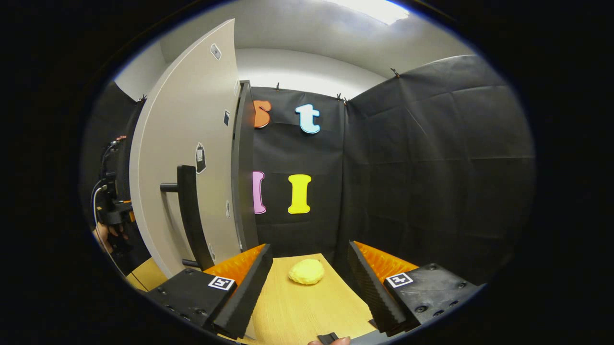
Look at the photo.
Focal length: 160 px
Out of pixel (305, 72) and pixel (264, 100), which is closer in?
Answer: pixel (264, 100)
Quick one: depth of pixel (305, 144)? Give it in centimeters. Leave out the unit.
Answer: 107.2
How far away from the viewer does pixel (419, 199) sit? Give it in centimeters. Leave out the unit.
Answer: 55.6
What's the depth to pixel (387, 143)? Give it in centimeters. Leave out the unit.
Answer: 75.4
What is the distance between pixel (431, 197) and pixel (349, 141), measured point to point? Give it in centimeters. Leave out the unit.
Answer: 75.9
